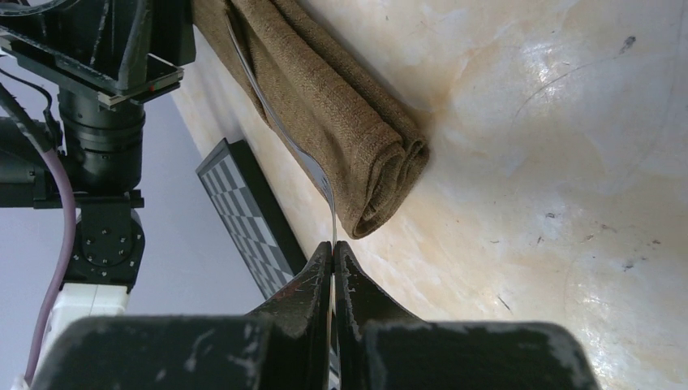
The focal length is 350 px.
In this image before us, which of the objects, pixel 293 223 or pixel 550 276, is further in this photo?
pixel 293 223

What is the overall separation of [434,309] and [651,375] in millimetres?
105

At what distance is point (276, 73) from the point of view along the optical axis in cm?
18.7

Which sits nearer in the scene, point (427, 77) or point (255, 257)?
point (427, 77)

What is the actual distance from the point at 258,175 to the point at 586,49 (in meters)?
0.308

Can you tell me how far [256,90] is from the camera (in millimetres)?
209

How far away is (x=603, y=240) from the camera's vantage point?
10.4 cm

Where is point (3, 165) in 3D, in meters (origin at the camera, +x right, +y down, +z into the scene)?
(-0.260, -0.024, 0.265)

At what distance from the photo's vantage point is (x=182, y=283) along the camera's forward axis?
67.2 centimetres

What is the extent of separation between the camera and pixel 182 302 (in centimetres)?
67.7

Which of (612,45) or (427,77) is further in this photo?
(427,77)

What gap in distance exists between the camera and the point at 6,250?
537mm

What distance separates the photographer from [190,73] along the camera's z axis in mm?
415

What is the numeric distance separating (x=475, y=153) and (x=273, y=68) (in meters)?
0.118

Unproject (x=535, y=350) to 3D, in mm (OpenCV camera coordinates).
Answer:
(17, 14, 32)

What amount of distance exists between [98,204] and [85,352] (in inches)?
12.63

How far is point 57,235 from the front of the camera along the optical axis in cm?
56.7
